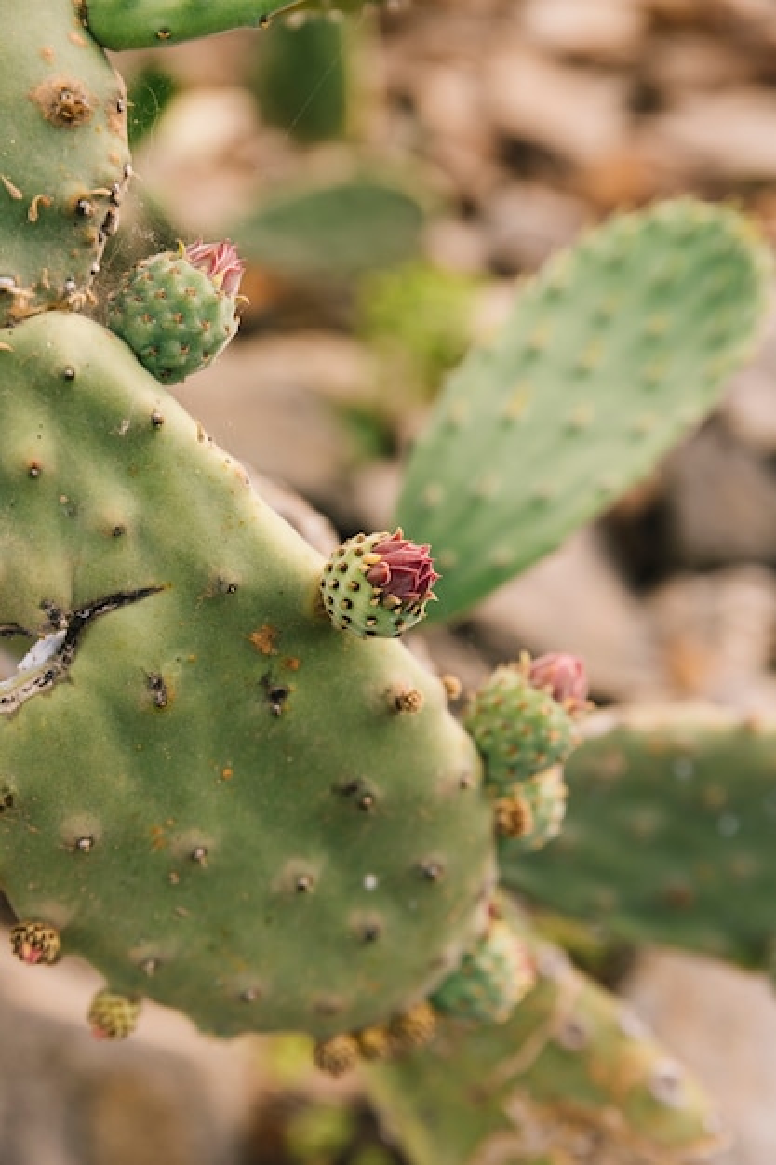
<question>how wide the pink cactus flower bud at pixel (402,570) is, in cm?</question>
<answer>roughly 2.2 cm</answer>
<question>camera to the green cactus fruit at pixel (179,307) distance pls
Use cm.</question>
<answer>The camera is 63.3 cm from the green cactus fruit at pixel (179,307).</answer>
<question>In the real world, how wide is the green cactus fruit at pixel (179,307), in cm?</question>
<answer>About 3.6 cm, judging by the image.</answer>
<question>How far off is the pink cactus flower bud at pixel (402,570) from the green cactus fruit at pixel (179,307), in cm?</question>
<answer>About 10.3 cm apart.</answer>
